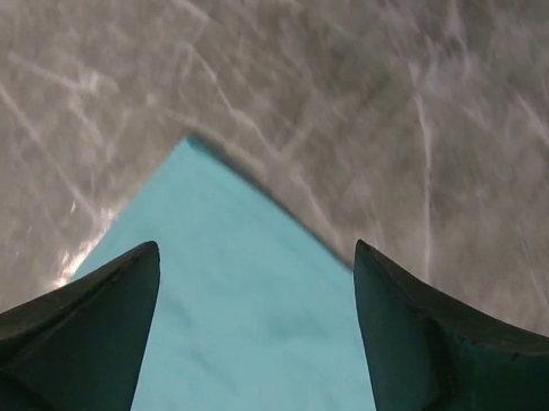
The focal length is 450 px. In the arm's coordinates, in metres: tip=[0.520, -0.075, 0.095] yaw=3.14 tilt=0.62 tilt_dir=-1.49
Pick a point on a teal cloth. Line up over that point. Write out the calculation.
Teal cloth: pixel (255, 383)
Where the gripper would land: (272, 195)
Offset right in the image ~ -0.010 m
Offset up in the image ~ -0.114 m
Image right, in the arm's axes = (cos(yaw), sin(yaw)) = (cos(3.14), sin(3.14)) = (-1.000, 0.002)
Image up, in the arm's axes = (-sin(yaw), cos(yaw)) = (-0.002, -1.000)
Move = offset right * image right + offset up * image up = -0.010 * (-1.000, 0.002) + (-0.114) * (-0.002, -1.000) = (0.010, 0.114) m
Goal = tip + move = (0.520, -0.075) + (0.010, 0.114) = (0.530, 0.039) m
Length of the move = sqrt(0.010**2 + 0.114**2) = 0.114 m
Lined up already (within 0.02 m)? 0.114 >= 0.02, so no
